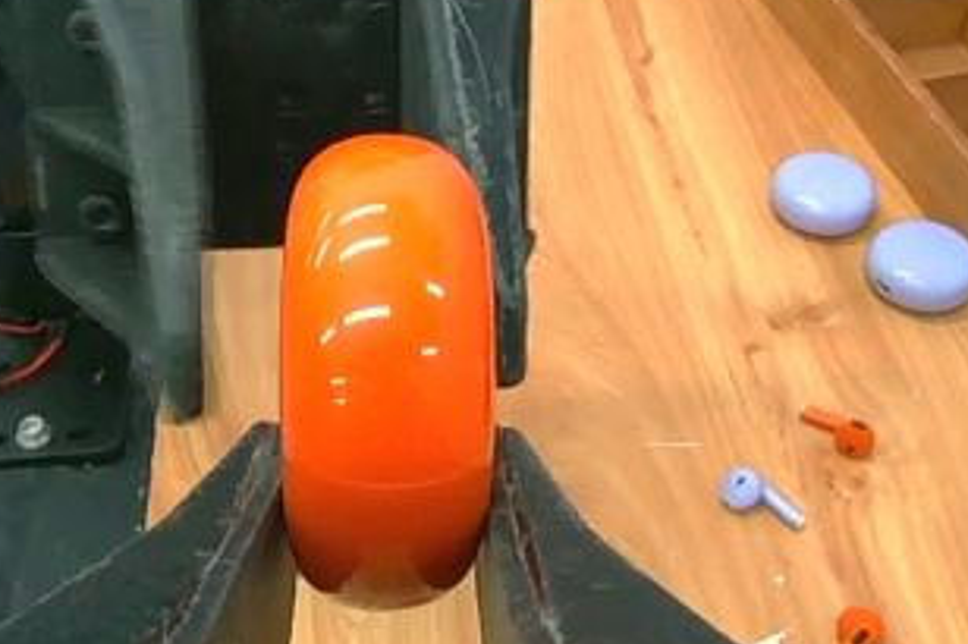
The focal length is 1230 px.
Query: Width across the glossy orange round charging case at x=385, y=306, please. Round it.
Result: 2 cm
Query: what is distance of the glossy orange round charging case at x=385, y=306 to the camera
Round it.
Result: 11 cm
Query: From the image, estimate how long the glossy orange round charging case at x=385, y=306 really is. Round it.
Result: 5 cm
